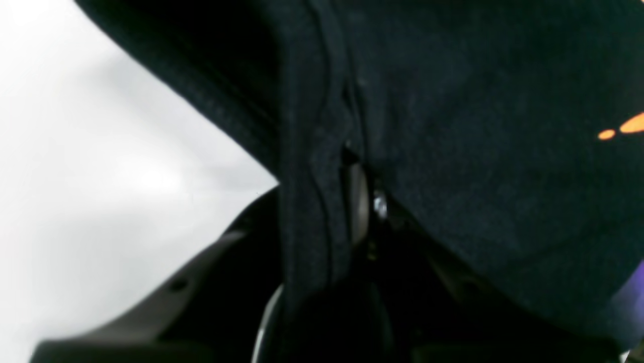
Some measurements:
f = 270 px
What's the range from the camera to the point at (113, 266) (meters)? 0.148
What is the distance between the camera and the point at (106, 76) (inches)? 4.7
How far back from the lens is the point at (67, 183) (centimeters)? 13.4
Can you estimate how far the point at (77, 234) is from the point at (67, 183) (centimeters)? 2.8
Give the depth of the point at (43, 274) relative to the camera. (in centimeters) 14.7
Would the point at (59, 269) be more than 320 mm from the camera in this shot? No.
